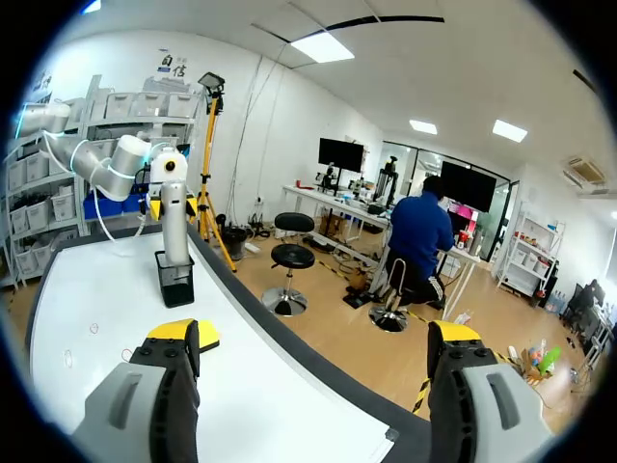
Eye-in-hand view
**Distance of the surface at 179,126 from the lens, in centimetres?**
151.1 cm.

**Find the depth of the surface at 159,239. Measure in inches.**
22.5 in.

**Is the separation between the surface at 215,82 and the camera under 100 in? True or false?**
True.

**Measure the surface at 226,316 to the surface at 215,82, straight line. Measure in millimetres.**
1815 mm.

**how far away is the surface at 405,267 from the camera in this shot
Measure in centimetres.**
129.0 cm.

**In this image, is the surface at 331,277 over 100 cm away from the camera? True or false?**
True.

